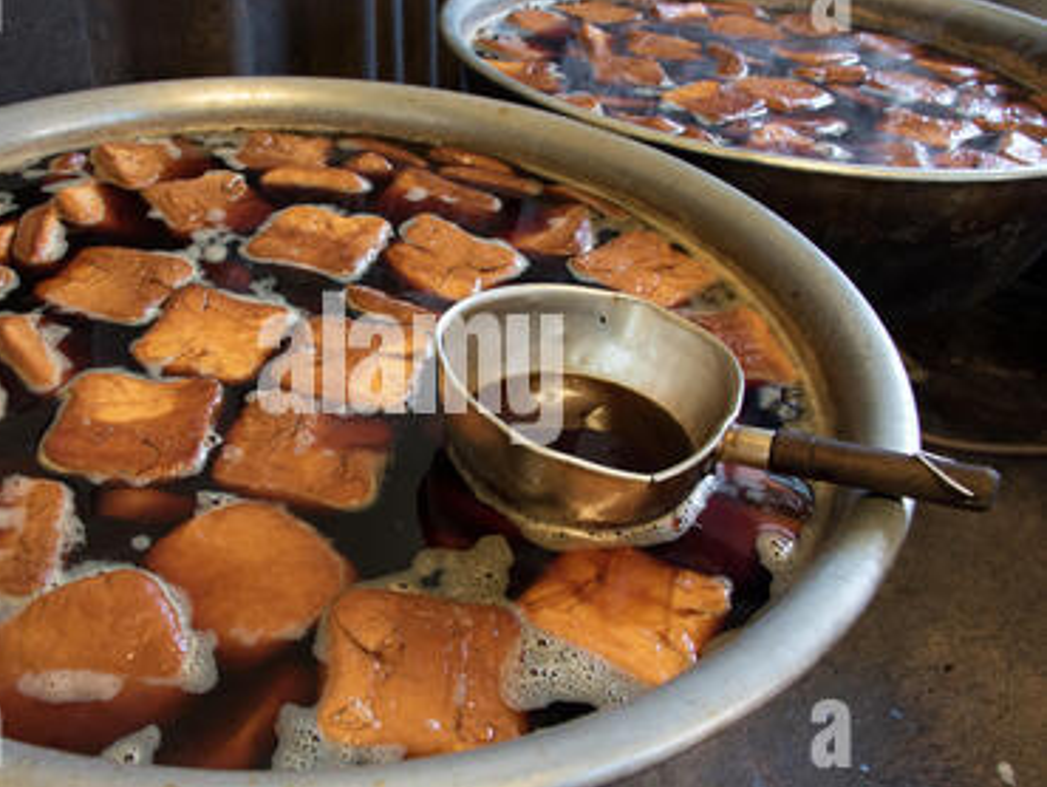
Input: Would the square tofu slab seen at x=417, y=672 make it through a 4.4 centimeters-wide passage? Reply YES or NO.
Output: NO
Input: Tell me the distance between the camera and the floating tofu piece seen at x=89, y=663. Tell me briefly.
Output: 61.5 centimeters or so.
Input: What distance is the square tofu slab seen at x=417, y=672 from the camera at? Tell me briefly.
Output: Estimated at 62.6 centimeters.
